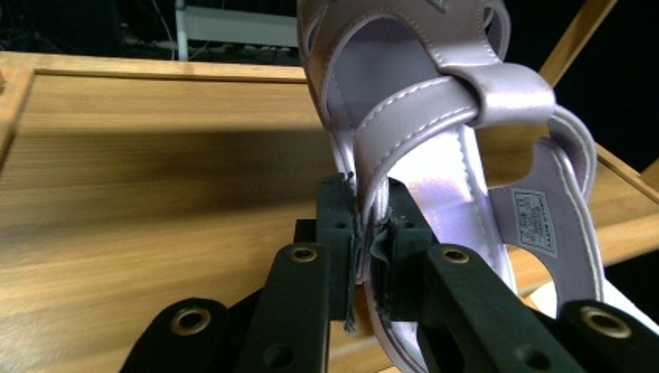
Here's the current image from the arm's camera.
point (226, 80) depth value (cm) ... 25.5
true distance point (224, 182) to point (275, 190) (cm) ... 2.8
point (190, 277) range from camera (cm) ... 13.9
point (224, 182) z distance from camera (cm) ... 18.2
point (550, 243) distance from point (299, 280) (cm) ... 10.3
